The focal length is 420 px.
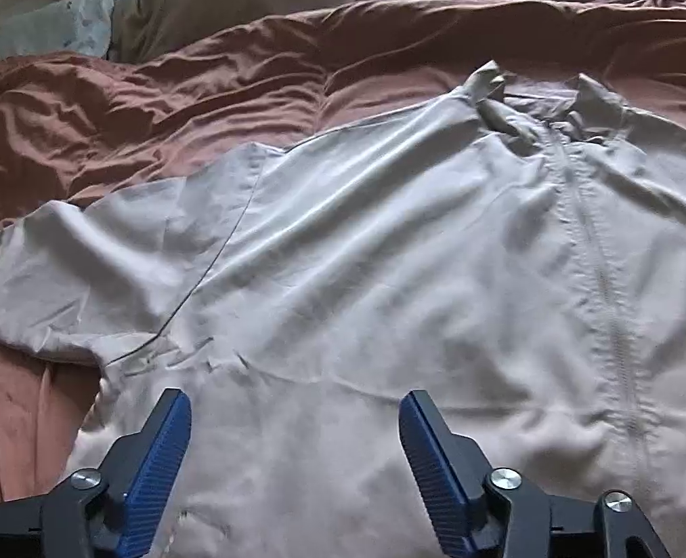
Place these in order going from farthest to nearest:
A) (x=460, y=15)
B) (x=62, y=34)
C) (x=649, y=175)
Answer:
(x=62, y=34) → (x=460, y=15) → (x=649, y=175)

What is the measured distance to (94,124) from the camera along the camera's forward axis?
673mm

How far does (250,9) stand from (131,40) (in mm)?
340

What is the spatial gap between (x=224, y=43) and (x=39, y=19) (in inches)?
27.47

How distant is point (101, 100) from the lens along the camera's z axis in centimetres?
67.1

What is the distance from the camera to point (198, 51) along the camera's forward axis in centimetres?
72.5

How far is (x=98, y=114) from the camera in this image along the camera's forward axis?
0.670 metres

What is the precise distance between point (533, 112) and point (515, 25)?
248mm

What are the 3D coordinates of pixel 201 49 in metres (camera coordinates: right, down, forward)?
(-0.271, -0.463, 0.725)

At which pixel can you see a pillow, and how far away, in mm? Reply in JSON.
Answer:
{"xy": [63, 15], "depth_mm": 825}

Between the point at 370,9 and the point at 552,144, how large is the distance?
1.366 feet

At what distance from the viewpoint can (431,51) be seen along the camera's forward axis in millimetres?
592

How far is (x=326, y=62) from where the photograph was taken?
64.0 cm

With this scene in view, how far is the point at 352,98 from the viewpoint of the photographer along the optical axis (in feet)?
1.724

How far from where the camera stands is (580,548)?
6.8 centimetres

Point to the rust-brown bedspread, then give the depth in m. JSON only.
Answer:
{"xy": [138, 118], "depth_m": 0.636}

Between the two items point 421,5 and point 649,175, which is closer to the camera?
point 649,175

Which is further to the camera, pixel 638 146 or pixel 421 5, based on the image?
pixel 421 5

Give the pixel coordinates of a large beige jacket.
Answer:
[435, 322]

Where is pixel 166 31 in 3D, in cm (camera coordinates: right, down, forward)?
(-42.2, -62.9, 86.3)
